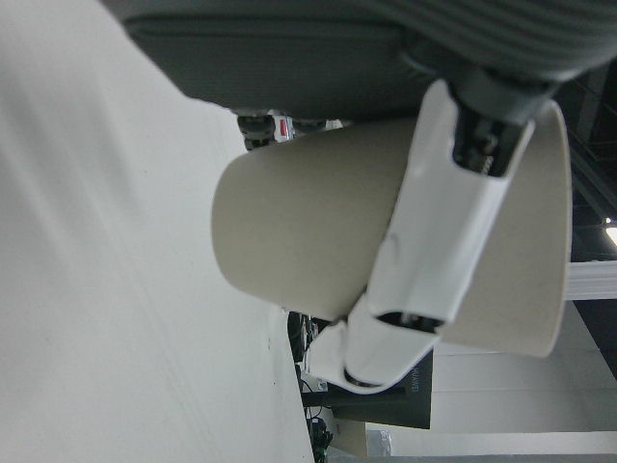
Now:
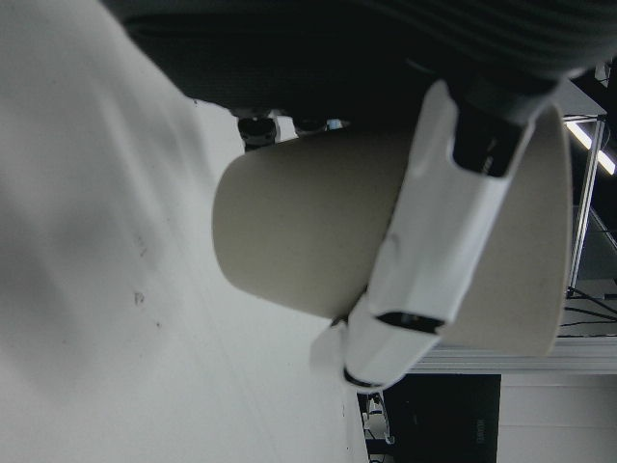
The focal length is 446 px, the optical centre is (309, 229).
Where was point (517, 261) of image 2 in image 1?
moved
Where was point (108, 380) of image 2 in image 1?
out of view
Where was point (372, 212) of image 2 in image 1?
moved
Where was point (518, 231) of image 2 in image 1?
moved
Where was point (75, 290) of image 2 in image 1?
out of view
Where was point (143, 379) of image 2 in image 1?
out of view
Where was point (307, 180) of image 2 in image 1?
moved
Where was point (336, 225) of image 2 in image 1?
moved
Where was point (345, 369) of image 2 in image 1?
on the gripper
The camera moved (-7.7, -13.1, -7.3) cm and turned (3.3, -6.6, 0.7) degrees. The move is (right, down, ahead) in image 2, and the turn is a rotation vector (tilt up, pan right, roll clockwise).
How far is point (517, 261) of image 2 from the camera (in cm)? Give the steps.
Same point in image 1: it moved, so can't triangulate
Depth by eye ≈ 9.3 cm
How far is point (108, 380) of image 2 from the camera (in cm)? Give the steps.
Same point in image 1: out of view, so can't triangulate
Depth by eye ≈ 20.0 cm
